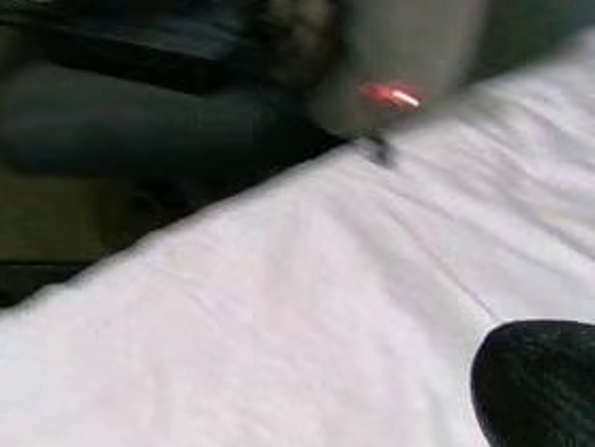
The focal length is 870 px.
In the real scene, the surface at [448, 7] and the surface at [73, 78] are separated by 389 mm, point to point.
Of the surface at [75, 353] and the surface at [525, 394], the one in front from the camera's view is the surface at [525, 394].
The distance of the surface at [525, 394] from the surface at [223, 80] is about 802 mm.
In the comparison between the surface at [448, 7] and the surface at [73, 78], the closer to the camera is the surface at [448, 7].
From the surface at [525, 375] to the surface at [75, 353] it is 399 mm.
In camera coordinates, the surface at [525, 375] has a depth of 96 mm.
